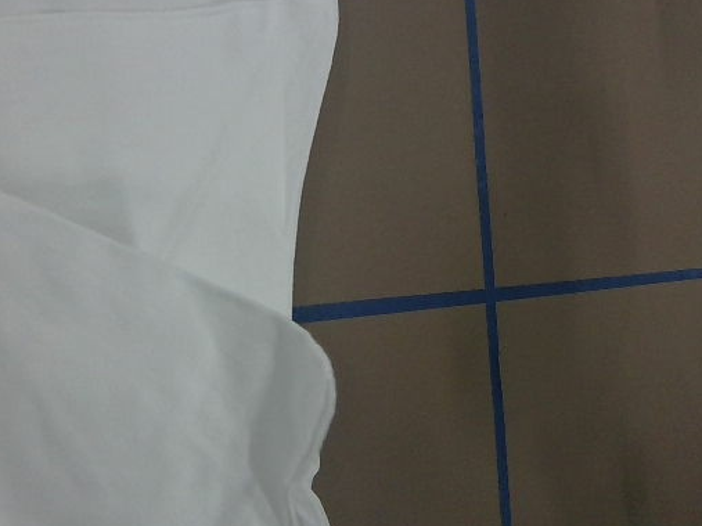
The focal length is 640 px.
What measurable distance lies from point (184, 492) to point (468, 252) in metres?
0.237

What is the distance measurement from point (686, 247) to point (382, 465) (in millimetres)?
400

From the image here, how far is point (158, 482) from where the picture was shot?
303 millimetres

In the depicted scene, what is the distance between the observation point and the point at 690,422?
59.4 cm

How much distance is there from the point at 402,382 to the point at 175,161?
0.190m

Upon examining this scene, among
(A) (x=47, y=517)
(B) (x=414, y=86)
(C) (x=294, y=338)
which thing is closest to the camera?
(A) (x=47, y=517)

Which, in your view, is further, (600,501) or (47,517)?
(600,501)

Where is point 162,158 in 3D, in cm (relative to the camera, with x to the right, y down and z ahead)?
(-9.3, -5.2, 32.1)

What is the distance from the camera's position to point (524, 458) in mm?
460

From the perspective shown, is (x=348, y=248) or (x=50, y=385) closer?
(x=50, y=385)

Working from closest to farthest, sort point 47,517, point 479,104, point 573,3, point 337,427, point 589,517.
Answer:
point 47,517
point 337,427
point 479,104
point 589,517
point 573,3

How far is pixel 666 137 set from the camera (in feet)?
1.980

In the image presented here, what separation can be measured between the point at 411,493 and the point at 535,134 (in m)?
0.278

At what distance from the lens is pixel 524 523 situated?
1.495 ft

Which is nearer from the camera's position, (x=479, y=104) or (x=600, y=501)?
(x=479, y=104)

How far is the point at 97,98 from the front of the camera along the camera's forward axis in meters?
0.307

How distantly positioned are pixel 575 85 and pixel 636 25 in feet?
0.402

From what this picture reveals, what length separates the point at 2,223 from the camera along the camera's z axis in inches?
11.04

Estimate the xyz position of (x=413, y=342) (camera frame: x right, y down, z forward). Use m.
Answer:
(0.040, 0.051, 0.408)

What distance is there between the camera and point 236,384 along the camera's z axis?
0.328 m

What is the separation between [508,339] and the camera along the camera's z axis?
459 millimetres

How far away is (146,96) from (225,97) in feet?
0.135

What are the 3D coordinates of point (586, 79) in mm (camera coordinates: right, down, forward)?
(199, -155, 534)
